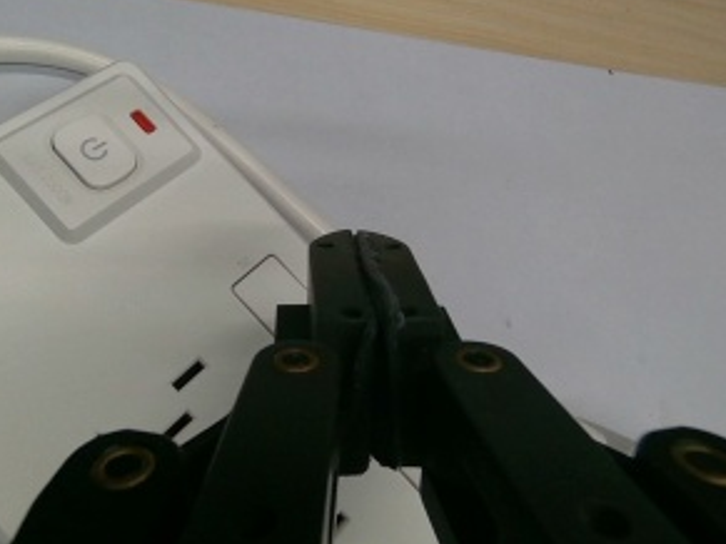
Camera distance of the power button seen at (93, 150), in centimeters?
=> 12.1 centimeters
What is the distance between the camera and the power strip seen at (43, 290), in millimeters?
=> 111 millimeters
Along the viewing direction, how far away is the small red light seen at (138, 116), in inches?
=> 5.0 inches
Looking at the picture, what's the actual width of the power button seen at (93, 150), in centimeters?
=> 1.8 centimeters
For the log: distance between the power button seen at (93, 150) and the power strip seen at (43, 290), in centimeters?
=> 3.3 centimeters
